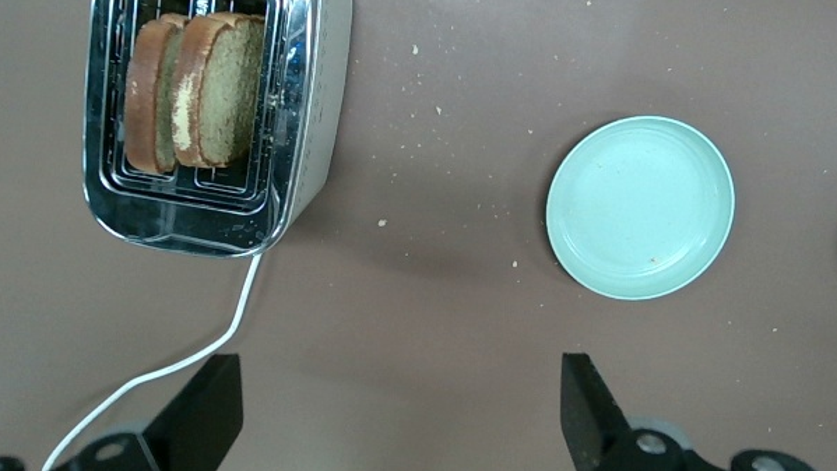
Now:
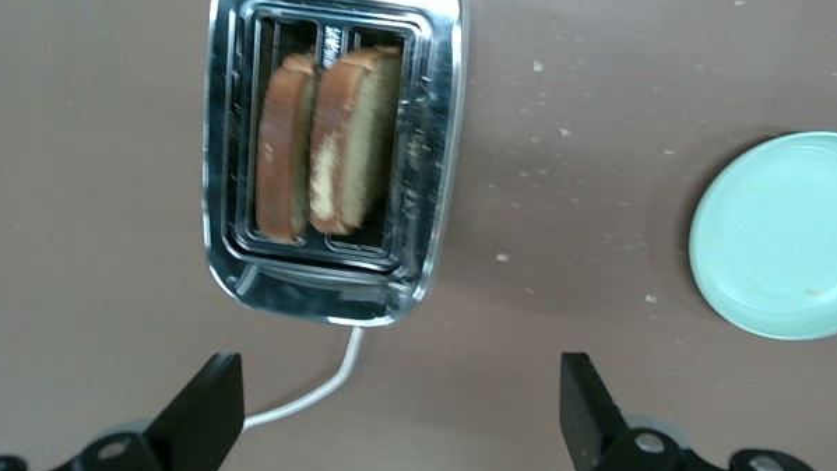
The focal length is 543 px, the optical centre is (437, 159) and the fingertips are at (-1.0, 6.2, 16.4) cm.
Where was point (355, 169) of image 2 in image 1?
[220, 113]
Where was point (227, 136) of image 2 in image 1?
[106, 81]
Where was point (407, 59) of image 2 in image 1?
[269, 21]
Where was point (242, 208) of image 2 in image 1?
[119, 148]
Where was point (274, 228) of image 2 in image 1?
[140, 158]
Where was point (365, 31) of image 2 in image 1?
out of view
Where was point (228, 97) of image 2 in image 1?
[108, 46]
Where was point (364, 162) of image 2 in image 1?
[231, 110]
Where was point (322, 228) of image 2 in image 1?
[183, 159]
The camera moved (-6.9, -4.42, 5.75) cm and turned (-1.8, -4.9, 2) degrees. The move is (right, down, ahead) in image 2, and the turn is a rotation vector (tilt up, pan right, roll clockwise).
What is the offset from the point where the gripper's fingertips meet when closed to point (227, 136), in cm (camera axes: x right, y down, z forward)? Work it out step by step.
Same point in image 1: (106, 81)
Lens distortion: small
Without the rotation = (106, 81) rotated by (1.8, 4.9, -2) degrees = (163, 78)
Parallax in x = 163 - 227 = -64 px
Pixels from centre = 163 - 437 = -274 px
Depth = (focal length · move right - pixels from centre · move ahead) / parallax = (543 · (-6.9) - (-274) · 5.75) / (-64) = (-3746.7 - (-1575.5)) / (-64) = -2171.2 / (-64) = 33.9 cm
Right of the camera = (x - centre x) · depth / focal length = (227 - 437) · 33.9 / 543 = -13.1 cm
Down from the camera = (y - centre y) · depth / focal length = (136 - 159) · 33.9 / 543 = -1.4 cm
Offset = (right, down, depth) - fingertips = (-13.1, -1.4, 33.9) - (-1.0, 6.2, 16.4) = (-12.1, -7.6, 17.5) cm
Would closing now pinch that exact spot? no
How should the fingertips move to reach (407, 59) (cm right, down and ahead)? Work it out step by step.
Same point in image 1: (269, 21)
Lens distortion: small
Without the rotation = (269, 21) rotated by (1.8, 4.9, -2) degrees = (313, 11)
Parallax in x = 313 - 407 = -94 px
Pixels from centre = 313 - 437 = -124 px
Depth = (focal length · move right - pixels from centre · move ahead) / parallax = (543 · (-6.9) - (-124) · 5.75) / (-94) = (-3746.7 - (-713)) / (-94) = -3033.7 / (-94) = 32.3 cm
Right of the camera = (x - centre x) · depth / focal length = (407 - 437) · 32.3 / 543 = -1.8 cm
Down from the camera = (y - centre y) · depth / focal length = (59 - 159) · 32.3 / 543 = -5.9 cm
Offset = (right, down, depth) - fingertips = (-1.8, -5.9, 32.3) - (-1.0, 6.2, 16.4) = (-0.8, -12.1, 15.9) cm
Would closing now pinch that exact spot? no
